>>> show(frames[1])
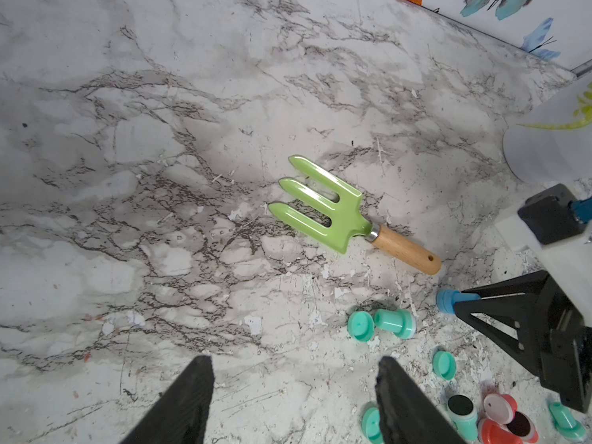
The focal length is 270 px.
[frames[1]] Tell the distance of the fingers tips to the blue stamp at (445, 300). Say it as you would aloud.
Two hundred fifty-four millimetres.
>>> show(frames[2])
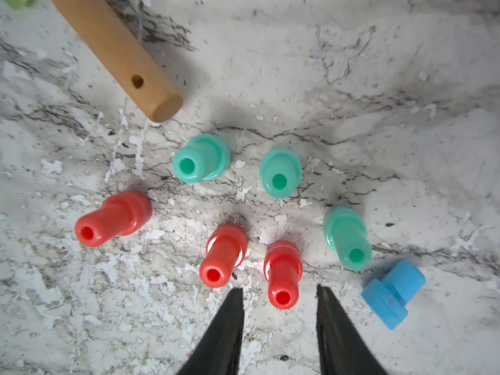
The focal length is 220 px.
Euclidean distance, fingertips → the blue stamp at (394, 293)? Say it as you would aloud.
Ninety-two millimetres.
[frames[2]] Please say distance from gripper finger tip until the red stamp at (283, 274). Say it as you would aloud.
Thirty-five millimetres.
